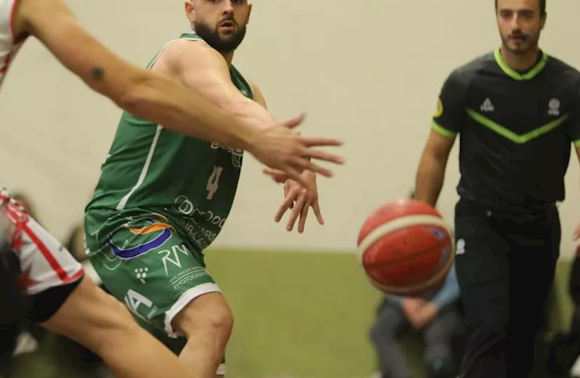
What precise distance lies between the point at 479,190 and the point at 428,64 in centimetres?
1240

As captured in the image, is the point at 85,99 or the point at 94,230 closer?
the point at 94,230

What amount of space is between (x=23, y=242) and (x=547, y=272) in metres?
6.07

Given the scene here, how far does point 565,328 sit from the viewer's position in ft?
76.8

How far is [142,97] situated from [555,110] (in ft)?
20.7

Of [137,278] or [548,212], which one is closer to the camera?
[137,278]

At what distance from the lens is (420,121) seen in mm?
24760

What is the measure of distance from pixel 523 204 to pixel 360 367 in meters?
12.0

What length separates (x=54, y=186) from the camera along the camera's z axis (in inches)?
1016

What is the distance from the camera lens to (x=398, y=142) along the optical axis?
24753 millimetres

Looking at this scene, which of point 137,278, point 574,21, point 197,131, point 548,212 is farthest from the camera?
point 574,21

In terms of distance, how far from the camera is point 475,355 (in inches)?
472

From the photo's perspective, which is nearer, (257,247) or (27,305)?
(27,305)

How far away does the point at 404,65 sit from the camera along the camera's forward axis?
24.9 meters

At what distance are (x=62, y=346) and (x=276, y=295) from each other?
2041 millimetres

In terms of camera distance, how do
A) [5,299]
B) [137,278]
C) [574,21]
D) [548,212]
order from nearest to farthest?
1. [5,299]
2. [137,278]
3. [548,212]
4. [574,21]

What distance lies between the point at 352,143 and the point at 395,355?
271cm

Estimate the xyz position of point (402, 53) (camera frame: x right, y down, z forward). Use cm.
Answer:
(106, -127, 2490)

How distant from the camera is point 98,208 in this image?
396 inches

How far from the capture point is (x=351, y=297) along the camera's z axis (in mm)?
24414

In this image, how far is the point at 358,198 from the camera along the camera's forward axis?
81.0ft

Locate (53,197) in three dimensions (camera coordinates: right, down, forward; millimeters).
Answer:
(-2308, 82, 25801)

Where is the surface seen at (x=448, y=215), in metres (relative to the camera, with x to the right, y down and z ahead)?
(1.44, 0.24, 24.00)
